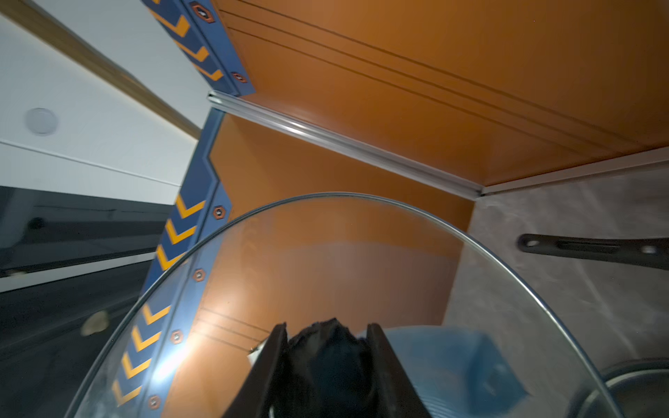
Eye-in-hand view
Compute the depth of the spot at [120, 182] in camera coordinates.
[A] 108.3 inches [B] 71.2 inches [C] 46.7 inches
[B]
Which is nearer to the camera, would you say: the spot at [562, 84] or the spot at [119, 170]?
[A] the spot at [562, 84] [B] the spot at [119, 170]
[A]
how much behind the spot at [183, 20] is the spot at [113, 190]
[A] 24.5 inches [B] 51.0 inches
[B]
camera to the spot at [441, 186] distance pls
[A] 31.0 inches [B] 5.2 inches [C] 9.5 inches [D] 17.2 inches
[A]
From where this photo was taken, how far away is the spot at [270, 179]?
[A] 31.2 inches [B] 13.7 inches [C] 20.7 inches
[A]
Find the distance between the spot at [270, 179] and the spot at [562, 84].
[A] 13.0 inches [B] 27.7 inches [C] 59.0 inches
[B]
